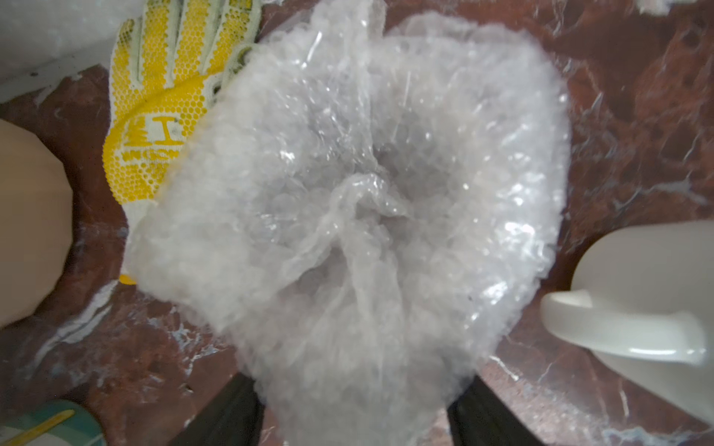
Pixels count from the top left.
(1) vertical offset of the white mug from the tool axis in the gripper's frame? Answer in mm. A rough figure will do. Just the number. Count up as positive.
Solution: +14
(2) Find the left/right offset of the white mug relative to the tips of the gripper. Answer in mm. A rough figure will do. Just the number. Use signs: + is left.
Solution: -102
(3) how far in front of the tool tip is the white mug, along the approach
Answer in mm. A rough figure will do. Just the number.
Solution: 9
